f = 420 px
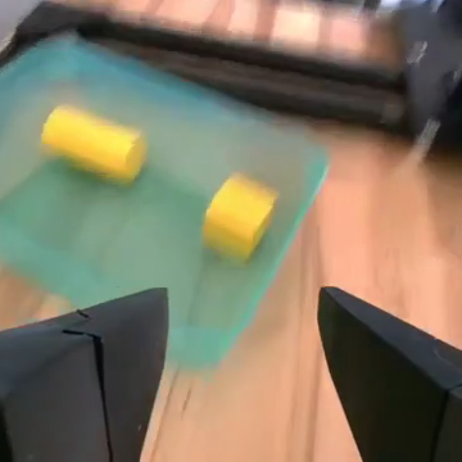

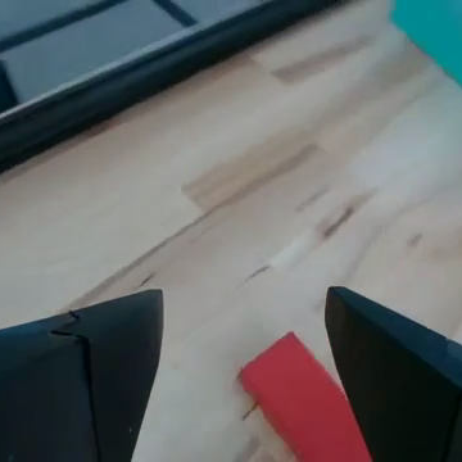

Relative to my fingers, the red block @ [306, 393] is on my right.
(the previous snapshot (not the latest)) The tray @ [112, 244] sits 238 millimeters from the camera.
